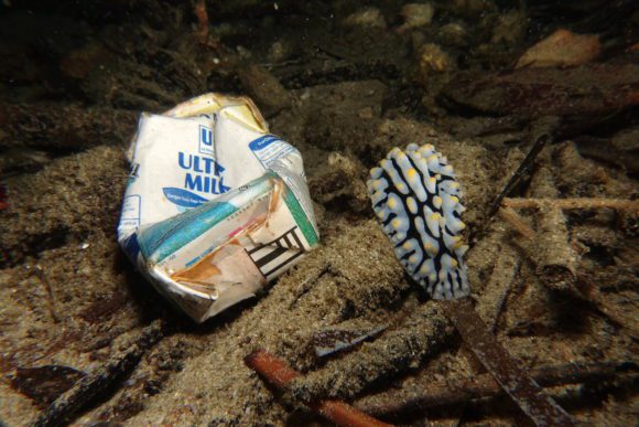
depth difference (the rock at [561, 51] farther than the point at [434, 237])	80 millimeters.
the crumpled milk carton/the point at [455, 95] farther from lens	The point at [455, 95].
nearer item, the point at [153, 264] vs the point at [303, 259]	The point at [153, 264].
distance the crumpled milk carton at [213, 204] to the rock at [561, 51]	219 millimeters.
